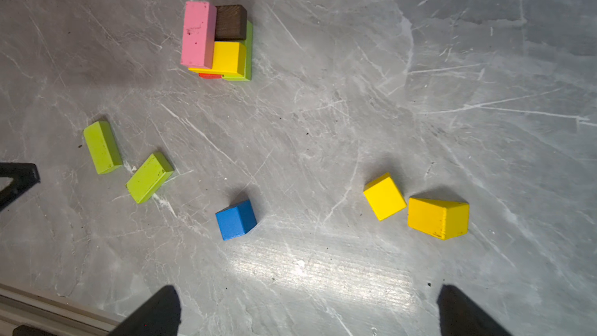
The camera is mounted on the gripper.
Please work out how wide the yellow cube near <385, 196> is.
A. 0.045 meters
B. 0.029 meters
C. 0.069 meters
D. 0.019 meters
B
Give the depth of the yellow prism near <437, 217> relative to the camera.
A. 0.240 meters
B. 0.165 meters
A
